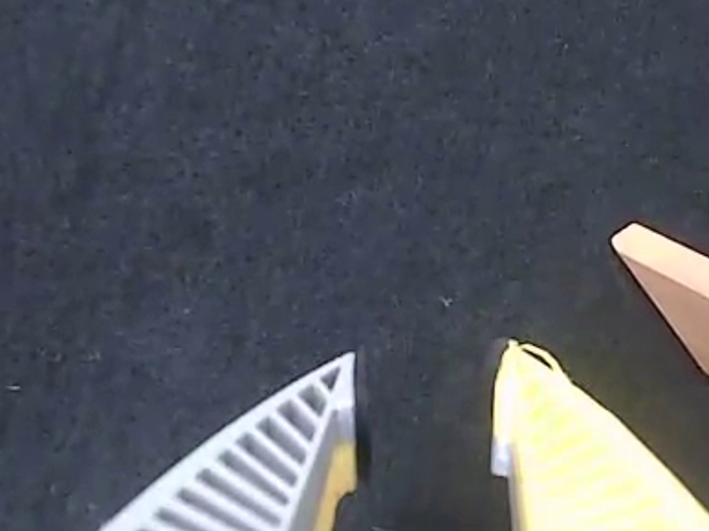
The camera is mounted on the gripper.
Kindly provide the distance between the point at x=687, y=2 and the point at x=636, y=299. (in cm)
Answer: It comes to 7.4 centimetres.
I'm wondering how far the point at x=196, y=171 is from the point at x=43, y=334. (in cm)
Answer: Around 4.3 centimetres, point to point.
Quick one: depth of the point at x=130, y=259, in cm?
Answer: I'd estimate 16.8 centimetres.
